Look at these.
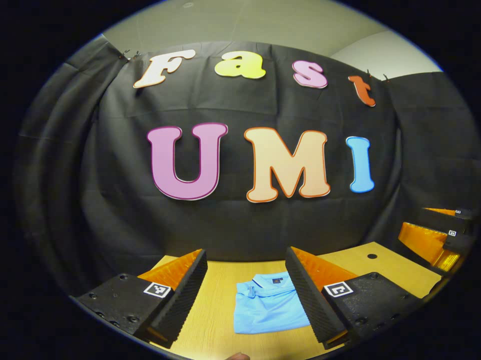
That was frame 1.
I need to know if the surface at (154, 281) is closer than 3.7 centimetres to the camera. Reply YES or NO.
NO
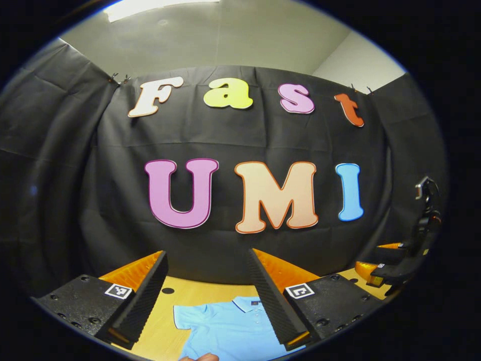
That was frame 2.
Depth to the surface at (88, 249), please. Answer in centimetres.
Approximately 45.5 centimetres
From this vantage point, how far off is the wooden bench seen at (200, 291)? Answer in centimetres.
Approximately 49.5 centimetres
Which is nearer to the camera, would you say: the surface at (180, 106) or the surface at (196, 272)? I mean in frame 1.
The surface at (196, 272)
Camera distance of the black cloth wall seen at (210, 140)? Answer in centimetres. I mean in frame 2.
Approximately 59.1 centimetres
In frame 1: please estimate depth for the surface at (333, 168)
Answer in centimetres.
Approximately 54.3 centimetres
